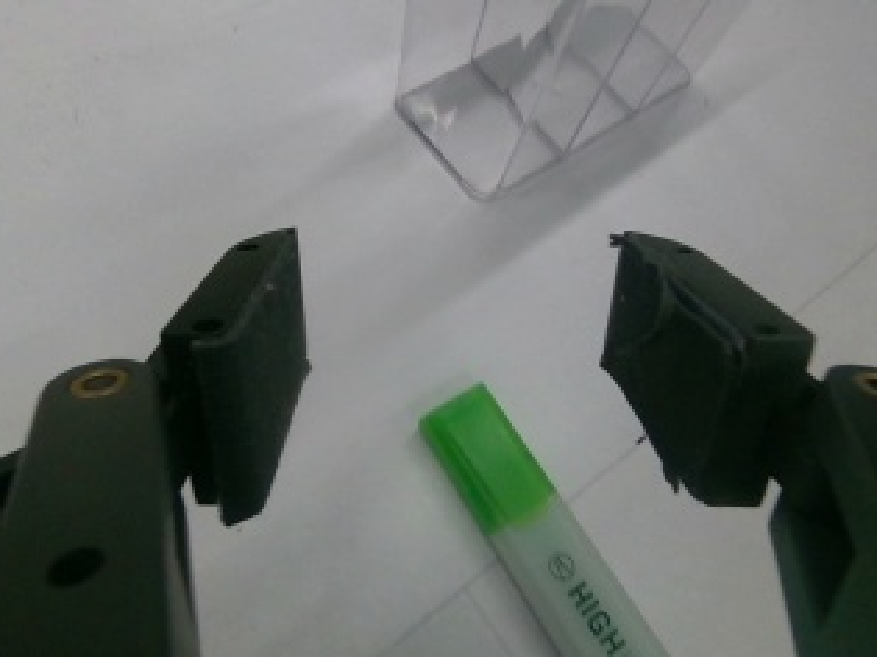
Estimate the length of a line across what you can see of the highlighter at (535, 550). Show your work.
Real size: about 2.4 cm
Opposite edges: (507, 569), (577, 523)
Size in pixels = sqrt((577 - 507)^2 + (569 - 523)^2) = 84 px
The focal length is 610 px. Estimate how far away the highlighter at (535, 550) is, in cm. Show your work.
Distance from the camera = focal length * real size / size in pixels = 610 * 2.4 / 84 = 17.4 cm
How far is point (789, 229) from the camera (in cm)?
23.9
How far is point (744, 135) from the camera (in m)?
0.257
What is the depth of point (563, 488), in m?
0.188
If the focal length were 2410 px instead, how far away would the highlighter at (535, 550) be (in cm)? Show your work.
Distance from the camera = focal length * real size / size in pixels = 2410 * 2.4 / 84 = 68.9 cm
